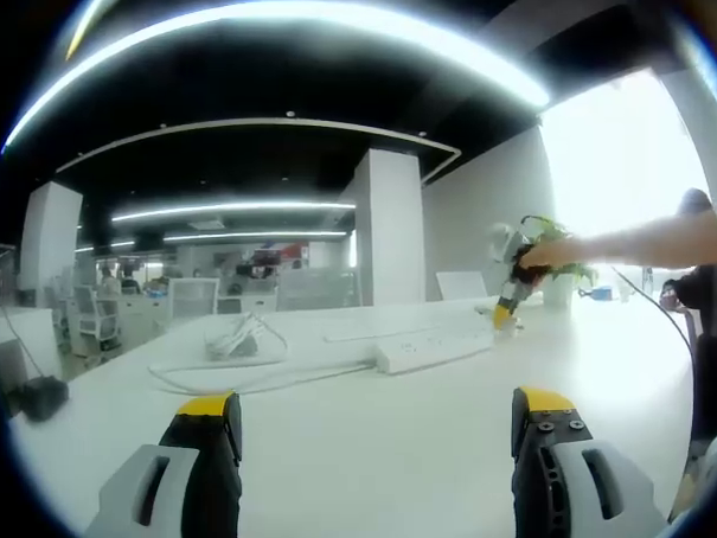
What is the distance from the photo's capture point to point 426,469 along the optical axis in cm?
12.5

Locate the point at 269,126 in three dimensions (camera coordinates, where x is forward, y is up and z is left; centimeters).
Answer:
(242.8, 164.6, 103.5)

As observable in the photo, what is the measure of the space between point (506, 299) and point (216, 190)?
4520 mm

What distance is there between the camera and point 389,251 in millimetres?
3020

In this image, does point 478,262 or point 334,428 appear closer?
point 334,428

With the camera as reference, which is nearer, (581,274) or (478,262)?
(581,274)

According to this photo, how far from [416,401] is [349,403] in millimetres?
72

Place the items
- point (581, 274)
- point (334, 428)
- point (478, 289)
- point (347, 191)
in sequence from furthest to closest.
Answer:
1. point (347, 191)
2. point (478, 289)
3. point (581, 274)
4. point (334, 428)

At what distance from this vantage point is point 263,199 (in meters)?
4.36

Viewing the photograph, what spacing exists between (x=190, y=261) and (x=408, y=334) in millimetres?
4999

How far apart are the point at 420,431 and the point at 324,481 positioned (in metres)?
0.09

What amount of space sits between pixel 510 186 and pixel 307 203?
3.43 m

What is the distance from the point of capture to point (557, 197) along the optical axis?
174.3cm

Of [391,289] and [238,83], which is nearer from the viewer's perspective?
[238,83]

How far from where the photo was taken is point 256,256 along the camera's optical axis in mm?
4561

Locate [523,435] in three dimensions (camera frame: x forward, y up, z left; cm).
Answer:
(6.3, -6.2, -6.1)

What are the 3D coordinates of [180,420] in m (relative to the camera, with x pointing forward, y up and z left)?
(0.064, -0.056, 0.069)

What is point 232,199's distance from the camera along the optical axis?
4.15m

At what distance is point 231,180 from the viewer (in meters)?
3.53

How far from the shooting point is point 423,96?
2036 millimetres

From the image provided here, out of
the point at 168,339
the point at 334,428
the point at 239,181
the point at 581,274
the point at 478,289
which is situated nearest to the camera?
the point at 334,428

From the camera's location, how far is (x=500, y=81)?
5.094 feet

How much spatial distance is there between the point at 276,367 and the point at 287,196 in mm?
4457
